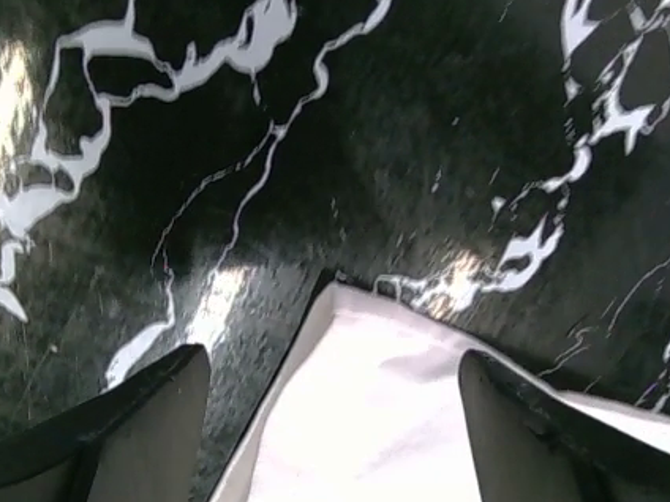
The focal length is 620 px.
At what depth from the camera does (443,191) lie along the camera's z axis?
0.593 feet

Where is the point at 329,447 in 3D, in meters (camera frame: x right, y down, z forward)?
(-0.002, 0.065, 0.200)

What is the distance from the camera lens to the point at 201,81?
0.15 m

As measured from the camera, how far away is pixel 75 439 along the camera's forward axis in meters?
0.09

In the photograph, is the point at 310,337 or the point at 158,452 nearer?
the point at 158,452

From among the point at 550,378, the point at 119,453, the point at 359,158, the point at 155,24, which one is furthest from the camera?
the point at 550,378

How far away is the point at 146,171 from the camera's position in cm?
15.7

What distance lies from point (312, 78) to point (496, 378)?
0.287 ft

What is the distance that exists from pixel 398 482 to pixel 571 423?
0.13 meters

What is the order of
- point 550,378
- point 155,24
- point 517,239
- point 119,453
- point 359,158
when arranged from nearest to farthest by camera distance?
point 119,453 < point 155,24 < point 359,158 < point 517,239 < point 550,378

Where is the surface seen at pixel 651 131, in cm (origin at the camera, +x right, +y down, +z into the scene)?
(9.9, -3.7, 19.2)

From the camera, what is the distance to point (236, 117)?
0.517 ft

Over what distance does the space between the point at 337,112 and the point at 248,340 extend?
0.231ft

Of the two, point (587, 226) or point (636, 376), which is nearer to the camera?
point (587, 226)

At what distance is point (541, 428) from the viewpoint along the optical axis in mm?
94

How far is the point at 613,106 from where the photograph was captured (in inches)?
7.27

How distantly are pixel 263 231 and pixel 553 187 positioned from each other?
0.09 m

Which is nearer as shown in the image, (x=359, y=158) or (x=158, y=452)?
(x=158, y=452)

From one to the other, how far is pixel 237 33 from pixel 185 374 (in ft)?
0.27

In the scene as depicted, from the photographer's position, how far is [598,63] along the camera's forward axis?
0.585ft

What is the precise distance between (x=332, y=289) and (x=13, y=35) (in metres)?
0.10

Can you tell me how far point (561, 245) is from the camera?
0.20m

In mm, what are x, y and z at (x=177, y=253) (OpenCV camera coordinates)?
(-42, 1, 167)
